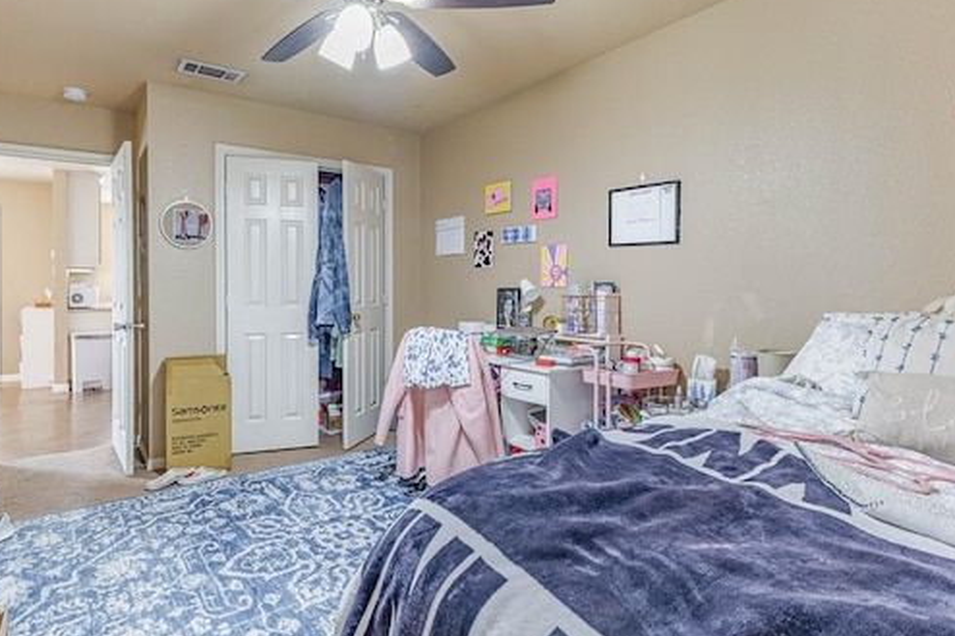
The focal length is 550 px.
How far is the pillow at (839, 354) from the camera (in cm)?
185.4
